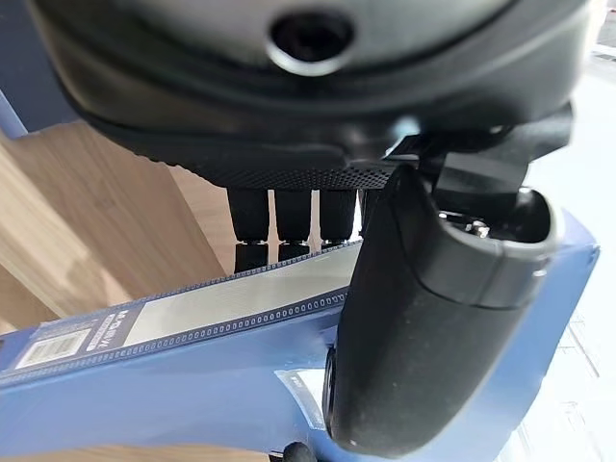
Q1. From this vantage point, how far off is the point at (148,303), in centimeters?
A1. About 14.1 centimeters

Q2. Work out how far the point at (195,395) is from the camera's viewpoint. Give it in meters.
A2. About 0.127 meters

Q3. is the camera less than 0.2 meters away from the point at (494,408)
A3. Yes

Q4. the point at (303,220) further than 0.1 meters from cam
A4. Yes

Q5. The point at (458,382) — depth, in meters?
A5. About 0.067 meters

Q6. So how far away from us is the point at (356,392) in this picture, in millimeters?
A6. About 77 millimeters

